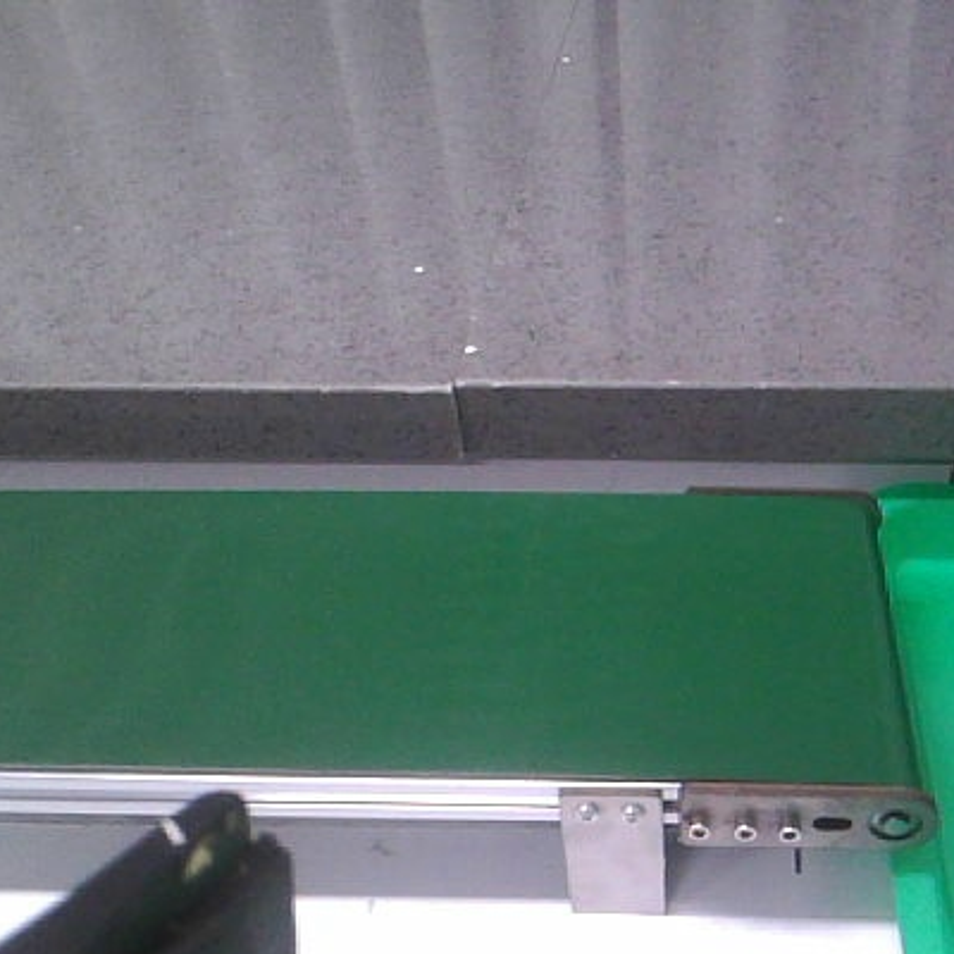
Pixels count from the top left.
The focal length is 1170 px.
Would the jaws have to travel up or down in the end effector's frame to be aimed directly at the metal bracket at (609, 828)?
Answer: down
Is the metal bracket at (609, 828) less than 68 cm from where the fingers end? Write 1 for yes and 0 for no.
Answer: 1
